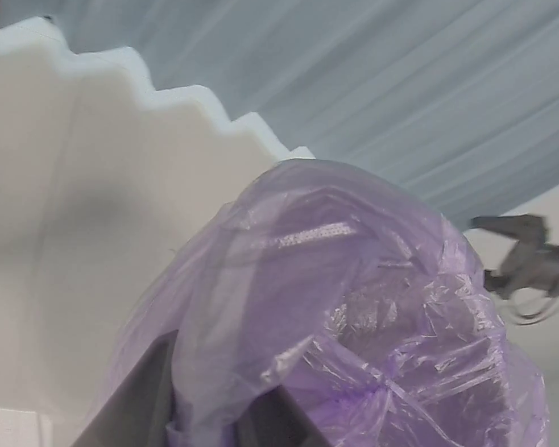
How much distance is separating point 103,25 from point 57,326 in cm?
51.4

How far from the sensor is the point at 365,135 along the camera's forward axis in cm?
85.7

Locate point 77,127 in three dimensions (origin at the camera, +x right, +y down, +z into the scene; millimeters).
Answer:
(-344, -164, 412)

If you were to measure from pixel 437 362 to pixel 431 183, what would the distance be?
1.192 m

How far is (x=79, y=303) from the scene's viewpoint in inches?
13.61

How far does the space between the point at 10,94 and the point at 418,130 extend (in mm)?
1055

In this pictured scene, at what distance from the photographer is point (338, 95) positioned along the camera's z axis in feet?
2.336

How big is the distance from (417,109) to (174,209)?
69.3 centimetres

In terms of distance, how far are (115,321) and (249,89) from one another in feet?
1.817

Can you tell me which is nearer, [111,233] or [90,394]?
[90,394]

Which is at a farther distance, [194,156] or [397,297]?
[194,156]

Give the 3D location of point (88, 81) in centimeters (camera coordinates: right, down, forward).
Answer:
(-36.4, -27.9, 45.2)

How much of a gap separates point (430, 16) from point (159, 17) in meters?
0.582

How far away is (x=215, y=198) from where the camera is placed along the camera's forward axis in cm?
61.5

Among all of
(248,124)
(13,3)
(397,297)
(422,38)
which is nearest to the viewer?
(397,297)

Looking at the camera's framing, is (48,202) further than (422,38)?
No

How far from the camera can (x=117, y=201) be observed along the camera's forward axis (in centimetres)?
43.9

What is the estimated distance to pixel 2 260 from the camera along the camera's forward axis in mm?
274

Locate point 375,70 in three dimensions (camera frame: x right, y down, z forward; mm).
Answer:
(242, -347, 651)

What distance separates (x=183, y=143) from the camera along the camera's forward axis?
1.961 ft

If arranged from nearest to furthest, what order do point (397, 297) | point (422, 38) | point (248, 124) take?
point (397, 297) < point (422, 38) < point (248, 124)

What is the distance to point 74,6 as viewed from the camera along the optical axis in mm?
340

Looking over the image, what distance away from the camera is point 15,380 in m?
0.247
